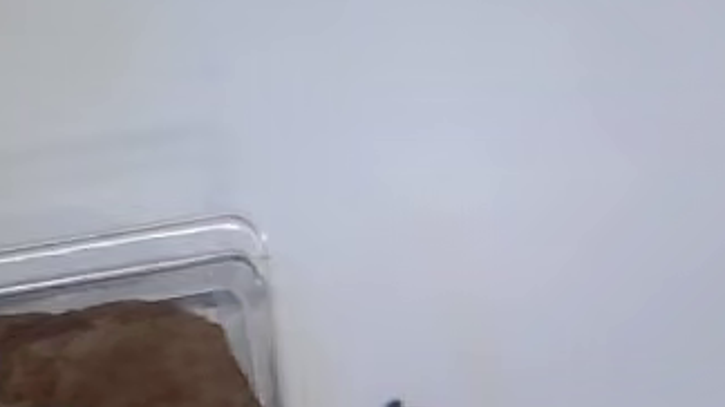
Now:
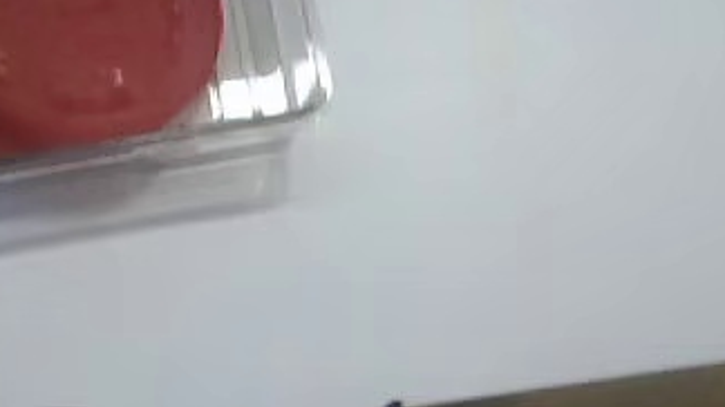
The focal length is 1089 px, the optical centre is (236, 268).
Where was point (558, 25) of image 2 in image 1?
out of view
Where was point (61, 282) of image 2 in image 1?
out of view
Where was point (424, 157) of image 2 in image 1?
out of view
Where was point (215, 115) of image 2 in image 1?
out of view
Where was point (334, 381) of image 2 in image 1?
out of view
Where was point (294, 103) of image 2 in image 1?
out of view
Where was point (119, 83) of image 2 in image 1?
out of view
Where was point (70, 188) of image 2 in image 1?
out of view
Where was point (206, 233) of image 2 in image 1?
out of view
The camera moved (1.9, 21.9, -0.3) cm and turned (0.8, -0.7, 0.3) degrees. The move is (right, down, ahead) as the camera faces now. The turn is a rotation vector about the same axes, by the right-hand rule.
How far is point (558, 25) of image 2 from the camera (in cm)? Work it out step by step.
In image 1: out of view, so can't triangulate
Depth ≈ 31.7 cm
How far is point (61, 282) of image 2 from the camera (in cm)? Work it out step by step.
In image 1: out of view, so can't triangulate
Depth ≈ 31.2 cm
